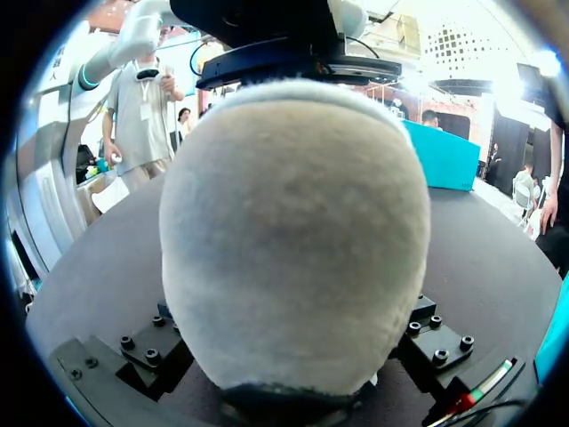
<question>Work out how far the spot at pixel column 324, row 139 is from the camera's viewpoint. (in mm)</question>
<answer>39</answer>
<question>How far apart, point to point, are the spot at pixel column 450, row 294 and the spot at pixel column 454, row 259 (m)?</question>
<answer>0.061</answer>
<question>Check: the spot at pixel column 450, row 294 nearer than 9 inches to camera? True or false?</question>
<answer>True</answer>
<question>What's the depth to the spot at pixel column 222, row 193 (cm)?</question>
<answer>3.8</answer>
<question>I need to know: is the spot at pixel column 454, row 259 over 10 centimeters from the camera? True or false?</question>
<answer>True</answer>
